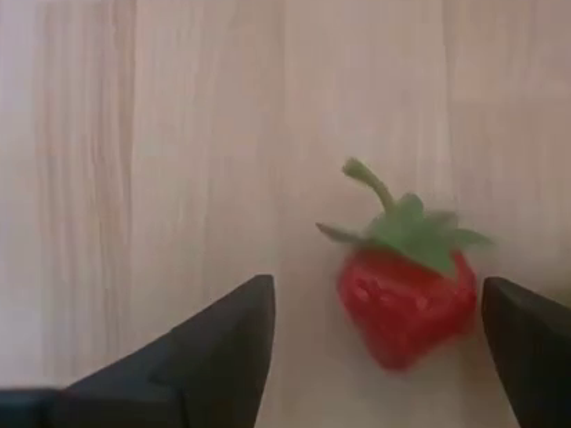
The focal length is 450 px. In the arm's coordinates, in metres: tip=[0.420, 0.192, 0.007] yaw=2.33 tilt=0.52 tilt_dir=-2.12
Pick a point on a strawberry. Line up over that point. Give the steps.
Strawberry: pixel (407, 278)
Where the gripper would land: (386, 303)
Offset right in the image ≈ 0.006 m
Offset up in the image ≈ 0.006 m
Image right, in the arm's axes = (cos(yaw), sin(yaw)) = (cos(2.33), sin(2.33)) = (-0.688, 0.725)
Image up, in the arm's axes = (-sin(yaw), cos(yaw)) = (-0.725, -0.688)
Move = offset right × image right + offset up × image up = 0.006 × (-0.688, 0.725) + 0.006 × (-0.725, -0.688) = (-0.008, 0.000) m
Target = tip + move = (0.420, 0.192) + (-0.008, 0.000) = (0.412, 0.192) m
Length of the move = √((-0.008)² + 0.000²) = 0.008 m
Lined up before the move (within 0.02 m)? 0.008 < 0.02, so yes
